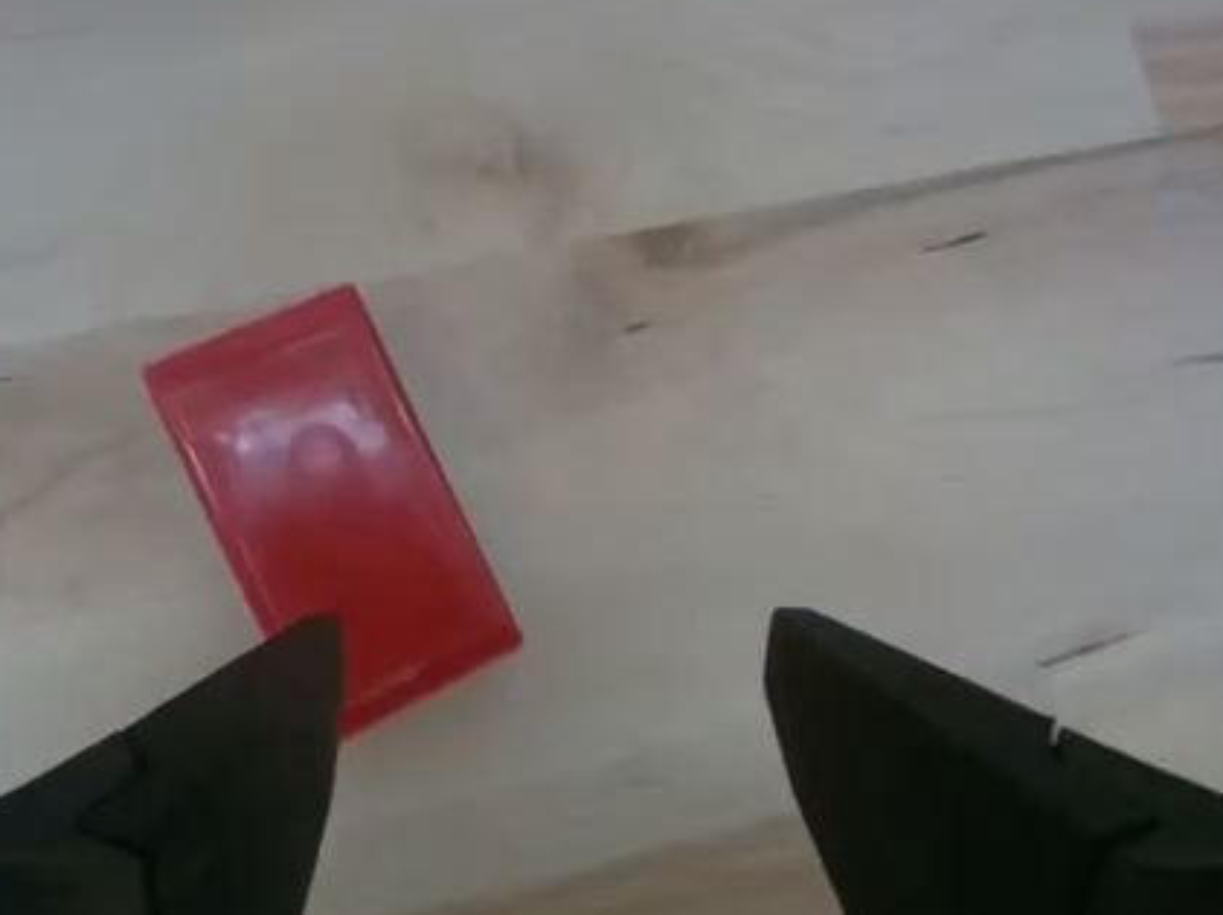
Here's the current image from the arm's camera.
Query: Before I do anything, I need to know how wide the red block is. No need to be exact. Don't use digits.
Result: Three centimetres
Query: real length of the red block? No need to be exact. Don't use digits.
Result: Six centimetres
Query: depth from camera for the red block
No need to be exact. Don't use digits.
Result: Fourteen centimetres
